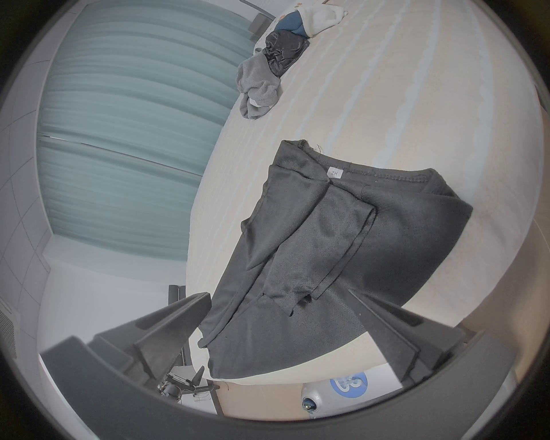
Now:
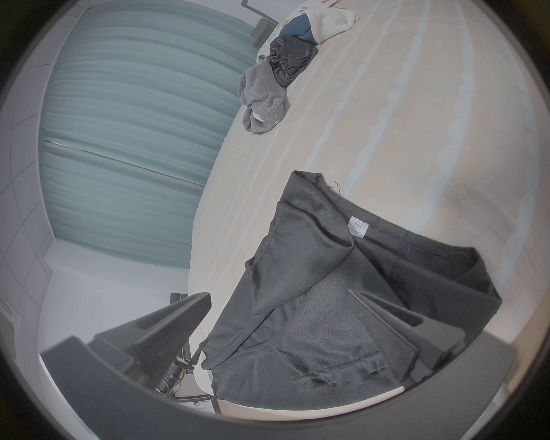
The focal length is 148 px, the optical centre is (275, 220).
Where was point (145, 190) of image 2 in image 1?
[143, 181]
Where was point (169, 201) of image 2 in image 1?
[167, 192]
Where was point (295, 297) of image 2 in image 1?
[284, 241]
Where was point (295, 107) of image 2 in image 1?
[287, 93]
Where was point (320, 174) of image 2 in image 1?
[305, 141]
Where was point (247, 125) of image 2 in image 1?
[244, 112]
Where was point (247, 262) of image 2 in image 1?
[242, 222]
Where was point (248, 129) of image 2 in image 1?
[245, 115]
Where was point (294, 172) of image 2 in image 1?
[283, 141]
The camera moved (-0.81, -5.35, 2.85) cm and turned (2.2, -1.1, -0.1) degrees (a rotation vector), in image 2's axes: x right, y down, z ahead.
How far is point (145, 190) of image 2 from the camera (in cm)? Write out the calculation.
Match in image 1: (143, 181)
Lens distortion: too large to triangulate
Depth by eye ≈ 130.5 cm
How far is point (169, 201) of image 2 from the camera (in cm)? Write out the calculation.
Match in image 1: (167, 192)
Lens distortion: too large to triangulate
Depth by eye ≈ 149.6 cm
